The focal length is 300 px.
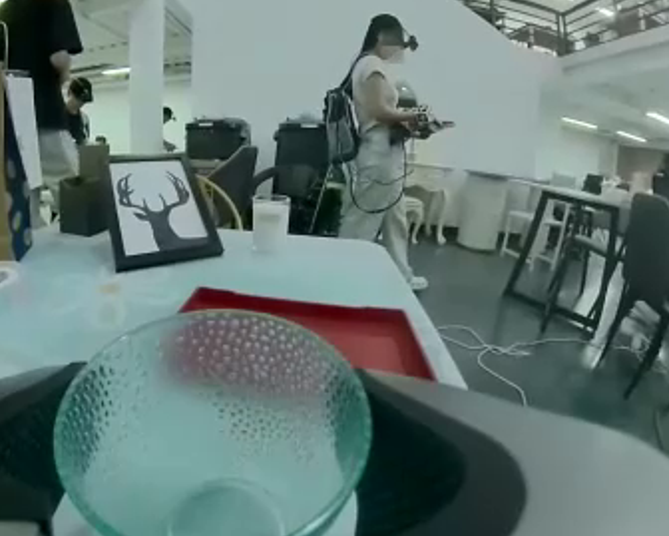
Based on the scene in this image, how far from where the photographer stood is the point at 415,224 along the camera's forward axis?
9.612ft

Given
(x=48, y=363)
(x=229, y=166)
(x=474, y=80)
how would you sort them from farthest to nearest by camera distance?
(x=474, y=80) → (x=229, y=166) → (x=48, y=363)

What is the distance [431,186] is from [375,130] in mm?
1598

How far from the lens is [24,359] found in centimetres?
14.2

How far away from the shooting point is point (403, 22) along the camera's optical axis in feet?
8.372

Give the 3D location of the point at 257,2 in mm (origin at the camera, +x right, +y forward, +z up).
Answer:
(-560, 2323, 2665)

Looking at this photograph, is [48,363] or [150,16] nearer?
[48,363]

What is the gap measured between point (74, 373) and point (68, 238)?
18.79 inches

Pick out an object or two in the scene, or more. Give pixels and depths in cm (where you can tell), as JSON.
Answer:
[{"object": "empty red tray", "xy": [373, 333], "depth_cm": 27.8}, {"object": "cup", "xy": [208, 439]}]

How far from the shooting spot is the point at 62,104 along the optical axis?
78.7cm

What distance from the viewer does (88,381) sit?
0.061m

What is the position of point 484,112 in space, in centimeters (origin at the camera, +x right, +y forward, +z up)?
(160.0, 288.4, 146.6)

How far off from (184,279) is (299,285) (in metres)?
0.134

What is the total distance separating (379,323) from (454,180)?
3.009 metres

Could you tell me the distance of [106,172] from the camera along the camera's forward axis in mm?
332

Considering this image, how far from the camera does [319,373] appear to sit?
0.085m

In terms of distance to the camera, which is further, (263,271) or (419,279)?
(419,279)

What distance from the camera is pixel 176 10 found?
2.118 meters
